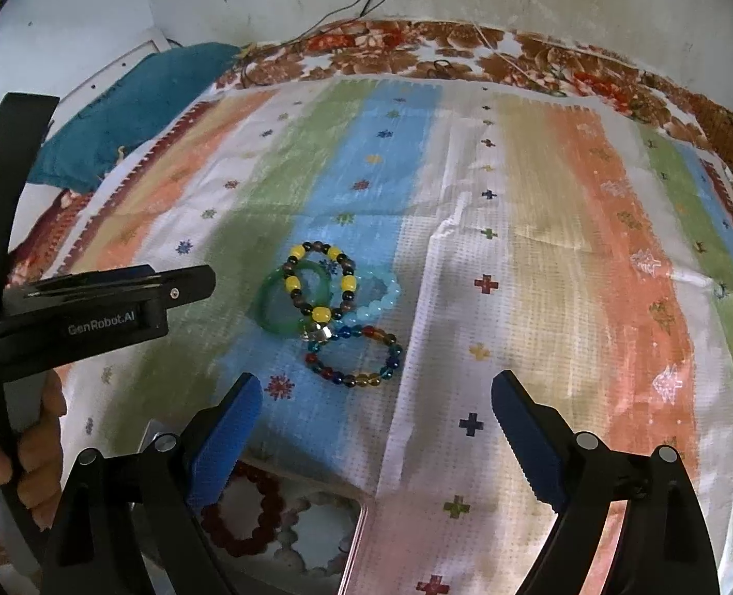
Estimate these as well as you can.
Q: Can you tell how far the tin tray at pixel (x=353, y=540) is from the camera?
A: roughly 15.7 centimeters
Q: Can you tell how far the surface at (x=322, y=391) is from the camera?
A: roughly 22.4 centimeters
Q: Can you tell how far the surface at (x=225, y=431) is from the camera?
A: roughly 8.7 centimeters
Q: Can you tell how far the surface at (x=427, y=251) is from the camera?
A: roughly 27.5 centimeters
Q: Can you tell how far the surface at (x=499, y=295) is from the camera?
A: roughly 24.1 centimeters
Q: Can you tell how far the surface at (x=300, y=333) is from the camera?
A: roughly 25.3 centimeters
